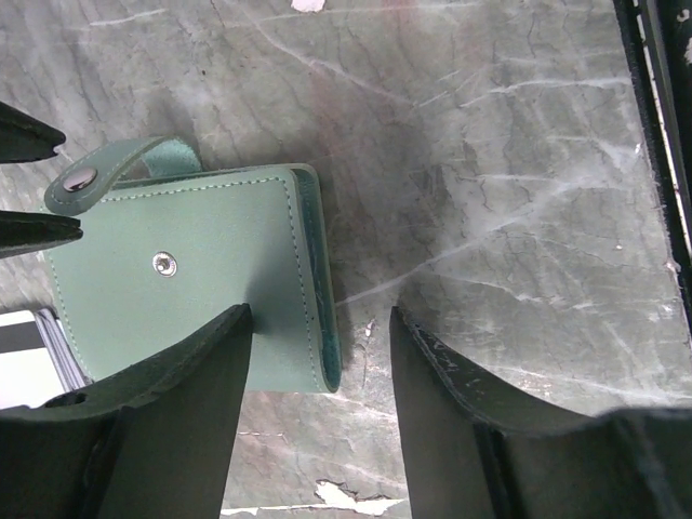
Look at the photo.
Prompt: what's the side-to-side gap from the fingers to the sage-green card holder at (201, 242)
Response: 3.8 cm left

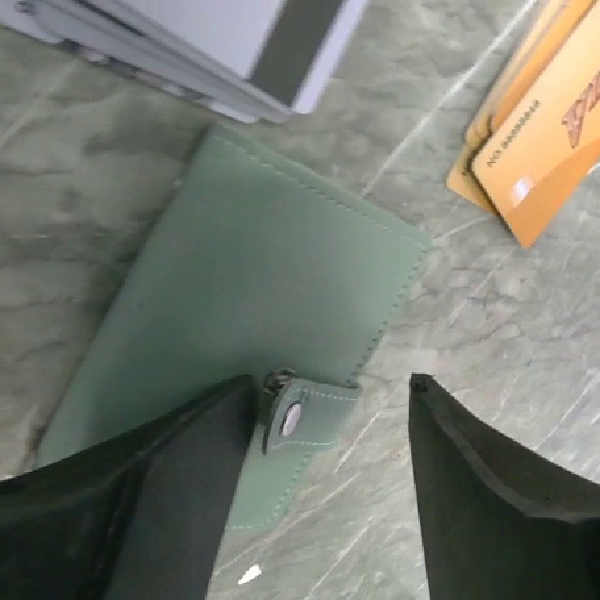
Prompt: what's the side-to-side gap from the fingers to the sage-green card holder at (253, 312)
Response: 1.5 cm left

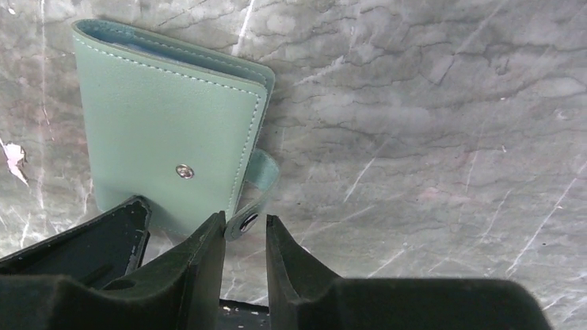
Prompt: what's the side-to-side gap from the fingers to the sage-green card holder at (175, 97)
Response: 2.5 cm left

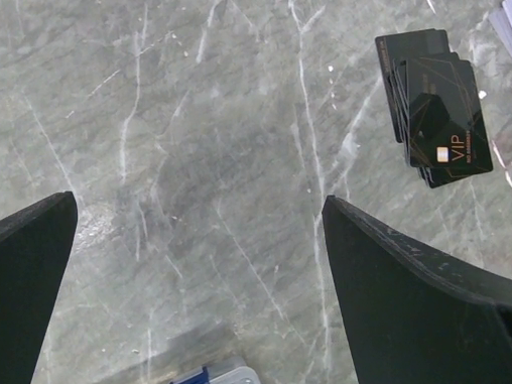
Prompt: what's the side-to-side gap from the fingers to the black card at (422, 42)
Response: 16.9 cm right

